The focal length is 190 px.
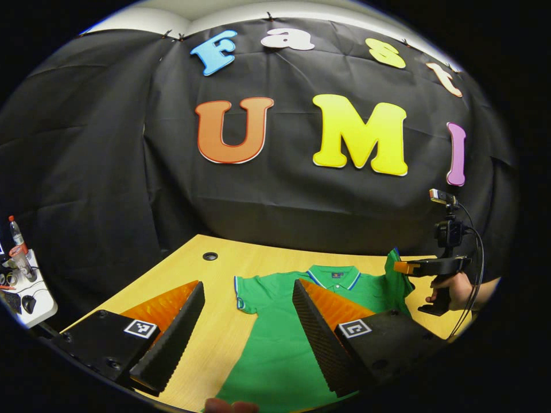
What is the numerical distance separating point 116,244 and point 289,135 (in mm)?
808

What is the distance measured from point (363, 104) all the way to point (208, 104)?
0.558 m

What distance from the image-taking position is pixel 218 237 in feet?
2.285

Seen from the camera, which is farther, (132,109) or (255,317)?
(132,109)

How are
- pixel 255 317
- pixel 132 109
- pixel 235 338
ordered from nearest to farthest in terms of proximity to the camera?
1. pixel 235 338
2. pixel 255 317
3. pixel 132 109

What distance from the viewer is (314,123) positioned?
53.8cm

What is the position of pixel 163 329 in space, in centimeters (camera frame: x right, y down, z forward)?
(-5.7, 7.6, 6.3)

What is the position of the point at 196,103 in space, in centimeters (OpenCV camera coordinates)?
(-29.4, -46.5, 56.4)

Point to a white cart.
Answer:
(21, 286)

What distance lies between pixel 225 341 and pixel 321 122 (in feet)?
2.283

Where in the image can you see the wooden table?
(173, 275)

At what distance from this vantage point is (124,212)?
1.764 ft

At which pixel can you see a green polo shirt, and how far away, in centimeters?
[282,344], 24.2 centimeters

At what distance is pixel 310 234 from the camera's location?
632mm

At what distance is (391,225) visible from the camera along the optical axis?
1.862 feet

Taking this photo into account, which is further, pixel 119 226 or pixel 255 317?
pixel 119 226

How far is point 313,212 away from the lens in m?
0.602

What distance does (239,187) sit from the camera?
62.3cm

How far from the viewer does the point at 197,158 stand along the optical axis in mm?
614

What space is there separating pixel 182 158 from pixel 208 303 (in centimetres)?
57.2
